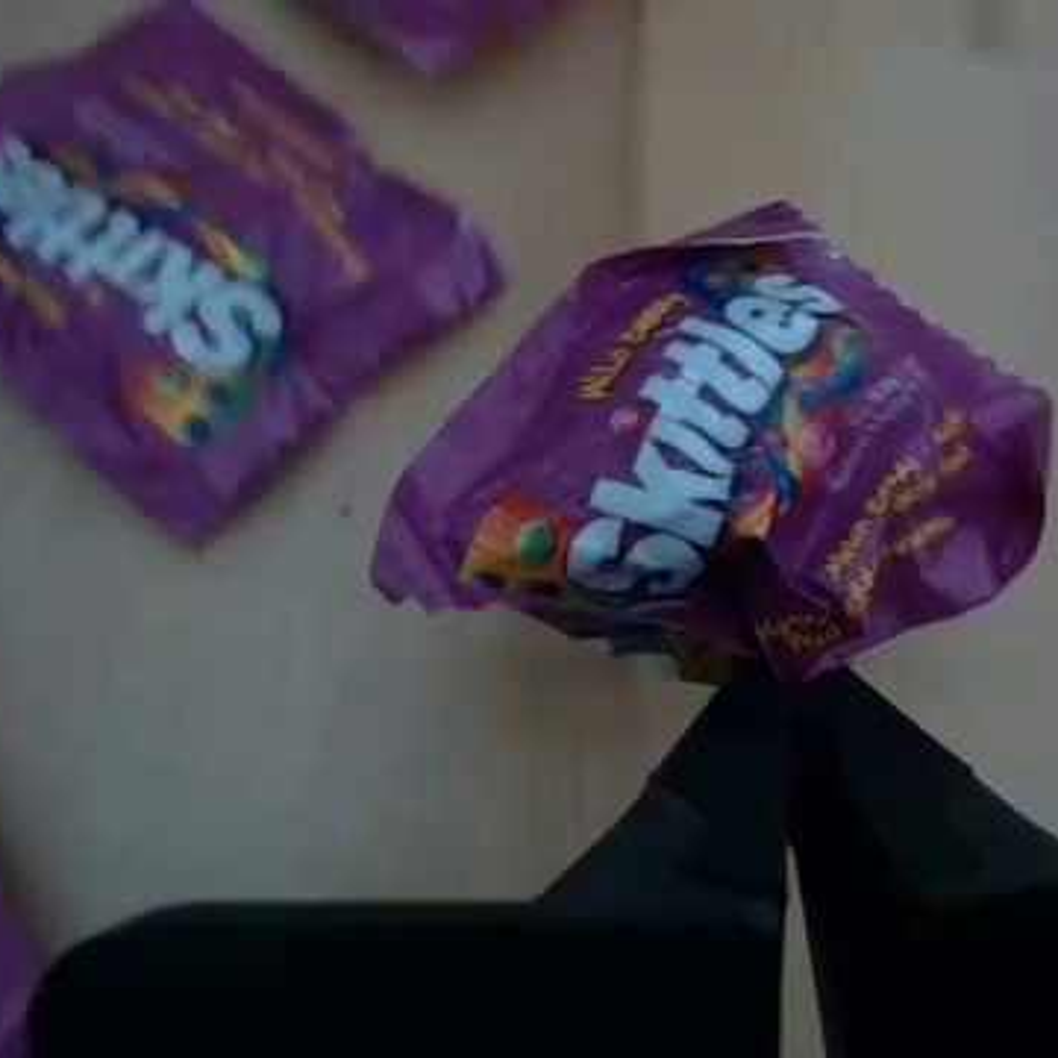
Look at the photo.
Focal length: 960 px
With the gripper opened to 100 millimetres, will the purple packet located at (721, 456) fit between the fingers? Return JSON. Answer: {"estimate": true}
